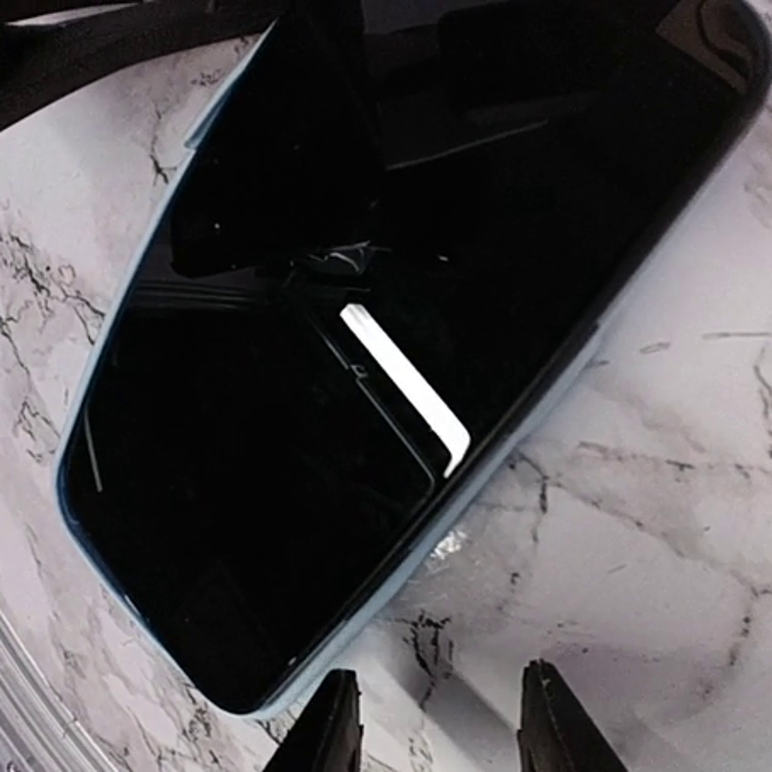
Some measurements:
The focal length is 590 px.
Q: How much reach is still needed along the approach axis to get level with the phone seen at <412, 211> (cm)?
A: 1.6 centimeters.
Q: From the camera's perspective on the wrist, up or down to point at the phone seen at <412, 211>?
A: Up.
Q: Give the lateral move that would center the gripper on the phone seen at <412, 211>. (in cm)
A: 0.4 centimeters to the left.
